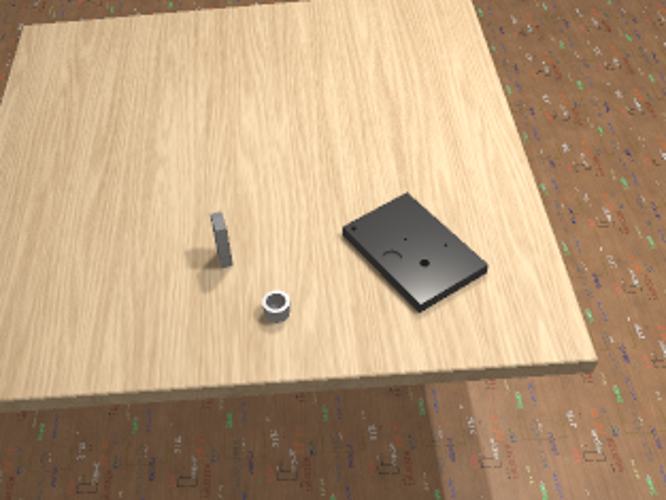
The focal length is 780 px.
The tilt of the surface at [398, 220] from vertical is 90°.
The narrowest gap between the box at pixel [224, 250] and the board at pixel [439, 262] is 157 millimetres.
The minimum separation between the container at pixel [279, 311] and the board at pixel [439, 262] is 128 millimetres.
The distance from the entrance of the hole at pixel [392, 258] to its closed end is 4 millimetres.
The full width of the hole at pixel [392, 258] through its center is 27 millimetres.
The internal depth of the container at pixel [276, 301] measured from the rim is 20 millimetres.
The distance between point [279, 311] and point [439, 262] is 220 millimetres.
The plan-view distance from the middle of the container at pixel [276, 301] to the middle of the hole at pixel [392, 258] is 167 millimetres.
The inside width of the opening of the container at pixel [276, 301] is 26 millimetres.
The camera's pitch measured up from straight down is 41°.
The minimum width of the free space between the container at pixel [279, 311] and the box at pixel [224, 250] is 84 millimetres.
